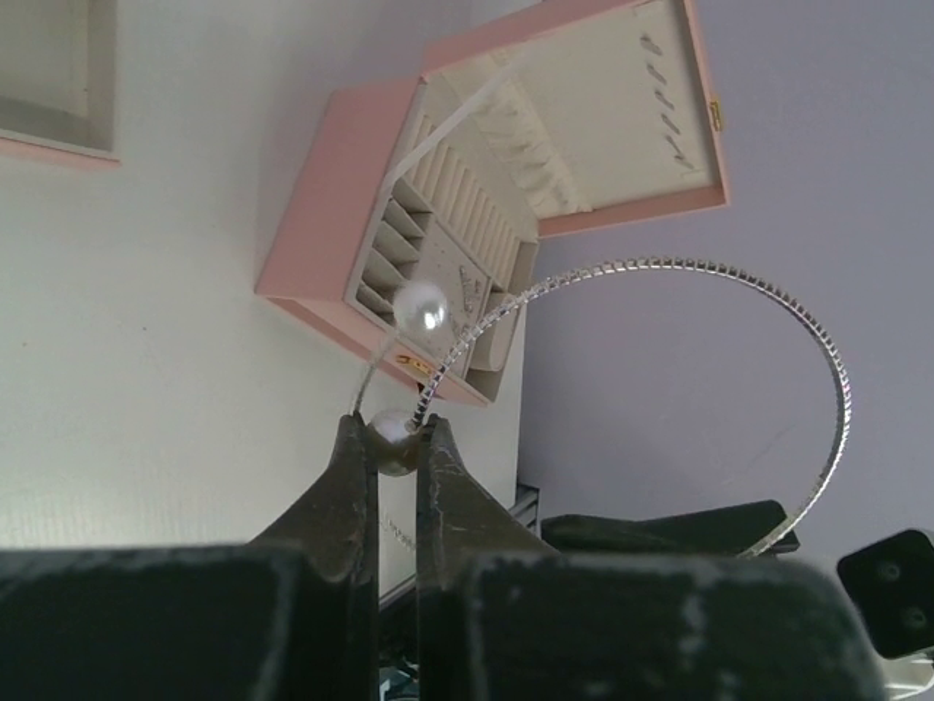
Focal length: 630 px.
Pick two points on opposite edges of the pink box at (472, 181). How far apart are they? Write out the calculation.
Real size ≈ 32.1 cm
Endpoints: (270, 299), (701, 48)
Size in pixels = √((701 - 270)² + (299 - 48)²) = 499 px
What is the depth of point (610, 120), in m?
0.47
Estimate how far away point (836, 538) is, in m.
0.69
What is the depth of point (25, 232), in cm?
31.0
